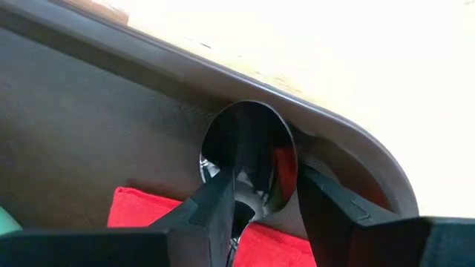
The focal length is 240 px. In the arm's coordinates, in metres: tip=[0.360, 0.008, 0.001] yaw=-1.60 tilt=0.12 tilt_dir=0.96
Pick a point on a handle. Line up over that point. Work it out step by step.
Handle: at (239, 194)
Going straight down, the gripper lands at: (266, 176)
Offset right in the picture ~ -0.011 m
Offset up in the picture ~ -0.004 m
Picture right, in the arm's axes = (cos(yaw), sin(yaw)) = (cos(-1.60), sin(-1.60)) = (-0.029, -1.000)
Picture up, in the arm's axes = (-sin(yaw), cos(yaw)) = (1.000, -0.029)
Move = offset right * picture right + offset up * picture up = -0.011 * (-0.029, -1.000) + (-0.004) * (1.000, -0.029) = (-0.004, 0.011) m
Goal = tip + move = (0.360, 0.008) + (-0.004, 0.011) = (0.356, 0.019) m
Length of the move = sqrt((-0.004)**2 + 0.011**2) = 0.012 m
Lined up to begin with (within 0.02 m)? 0.012 < 0.02, so yes
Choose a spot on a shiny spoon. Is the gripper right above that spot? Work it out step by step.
Shiny spoon: at (249, 151)
Going straight down, the gripper lands at: (266, 176)
Offset right in the picture ~ -0.007 m
Offset up in the picture ~ 0.015 m
Picture right, in the arm's axes = (cos(yaw), sin(yaw)) = (cos(-1.60), sin(-1.60)) = (-0.029, -1.000)
Picture up, in the arm's axes = (-sin(yaw), cos(yaw)) = (1.000, -0.029)
Move = offset right * picture right + offset up * picture up = -0.007 * (-0.029, -1.000) + 0.015 * (1.000, -0.029) = (0.015, 0.007) m
Goal = tip + move = (0.360, 0.008) + (0.015, 0.007) = (0.375, 0.015) m
Length of the move = sqrt(0.015**2 + 0.007**2) = 0.017 m
Lined up (within 0.02 m)? 0.017 < 0.02, so yes
